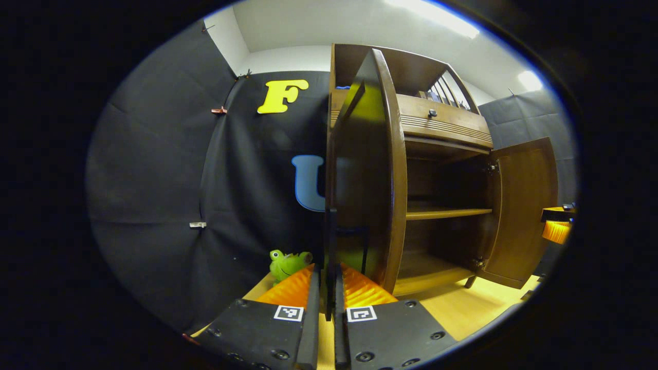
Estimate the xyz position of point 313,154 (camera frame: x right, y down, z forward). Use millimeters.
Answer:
(-69, -193, 838)

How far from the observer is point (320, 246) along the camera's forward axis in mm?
829

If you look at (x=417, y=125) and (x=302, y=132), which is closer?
(x=417, y=125)

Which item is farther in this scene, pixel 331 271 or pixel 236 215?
pixel 236 215

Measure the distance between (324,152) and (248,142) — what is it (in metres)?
0.423

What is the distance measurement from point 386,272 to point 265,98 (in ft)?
3.610

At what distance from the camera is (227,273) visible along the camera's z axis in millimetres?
682

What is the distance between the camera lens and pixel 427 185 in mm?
668

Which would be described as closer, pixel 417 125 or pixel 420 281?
pixel 417 125

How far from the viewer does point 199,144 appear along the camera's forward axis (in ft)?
2.023

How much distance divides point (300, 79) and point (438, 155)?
3.295 feet

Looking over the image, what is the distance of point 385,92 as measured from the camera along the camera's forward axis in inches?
4.13

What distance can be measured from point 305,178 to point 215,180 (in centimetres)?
49.4

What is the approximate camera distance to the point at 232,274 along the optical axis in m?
0.711

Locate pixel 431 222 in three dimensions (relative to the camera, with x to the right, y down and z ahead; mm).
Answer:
(521, 200, 689)

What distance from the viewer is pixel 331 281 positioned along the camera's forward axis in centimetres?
10.6

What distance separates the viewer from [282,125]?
0.828 metres
